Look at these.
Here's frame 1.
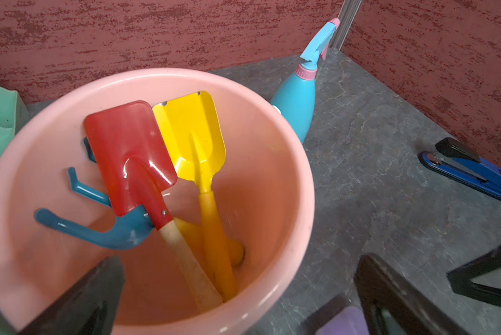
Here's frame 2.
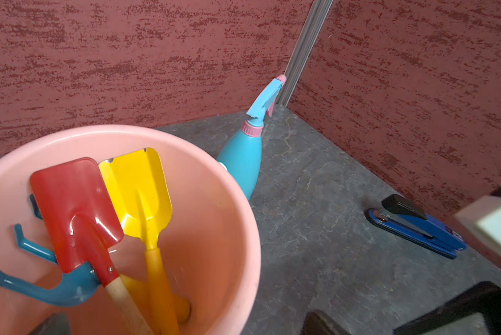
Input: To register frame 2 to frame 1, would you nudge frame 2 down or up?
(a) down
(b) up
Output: b
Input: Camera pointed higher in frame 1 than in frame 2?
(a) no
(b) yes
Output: a
